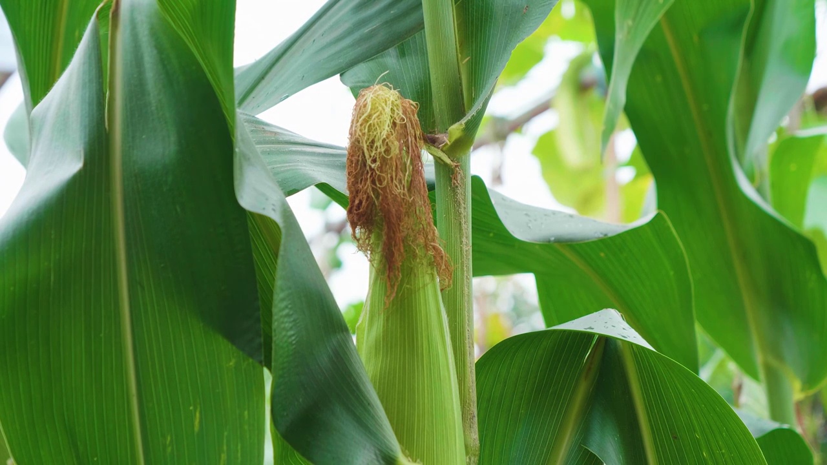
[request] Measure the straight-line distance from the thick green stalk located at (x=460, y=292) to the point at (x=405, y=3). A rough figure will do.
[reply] About 19 centimetres.
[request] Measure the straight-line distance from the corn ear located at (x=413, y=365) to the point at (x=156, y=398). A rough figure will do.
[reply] About 13 centimetres.
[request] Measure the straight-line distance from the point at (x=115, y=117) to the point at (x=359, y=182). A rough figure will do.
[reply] About 13 centimetres.
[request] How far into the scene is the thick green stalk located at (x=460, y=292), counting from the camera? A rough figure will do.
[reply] I'd estimate 46 centimetres.
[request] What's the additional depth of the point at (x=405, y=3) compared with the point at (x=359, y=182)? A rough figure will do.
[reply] The point at (x=405, y=3) sits 8 centimetres further back.
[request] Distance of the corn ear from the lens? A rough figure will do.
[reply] 42 centimetres.
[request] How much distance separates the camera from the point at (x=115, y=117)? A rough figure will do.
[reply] Its depth is about 42 centimetres.
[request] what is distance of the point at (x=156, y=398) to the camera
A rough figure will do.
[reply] About 42 centimetres.
